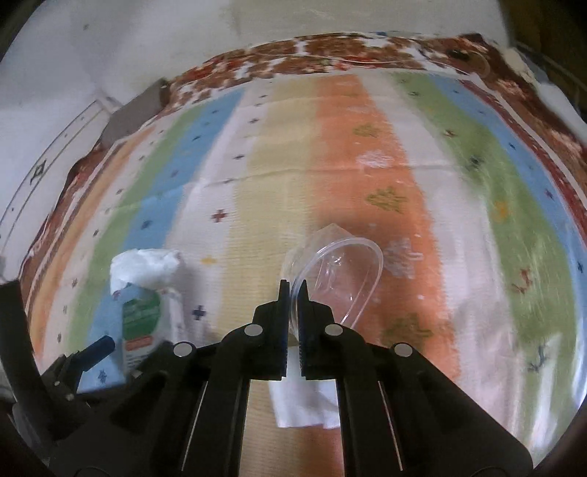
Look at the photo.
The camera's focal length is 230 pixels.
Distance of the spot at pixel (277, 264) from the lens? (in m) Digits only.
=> 0.208
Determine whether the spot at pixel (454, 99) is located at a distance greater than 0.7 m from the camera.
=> no
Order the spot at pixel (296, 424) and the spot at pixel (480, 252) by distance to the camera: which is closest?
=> spot at pixel (296, 424)
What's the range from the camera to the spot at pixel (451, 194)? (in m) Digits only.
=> 0.203
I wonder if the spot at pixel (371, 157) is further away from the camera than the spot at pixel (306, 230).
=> yes
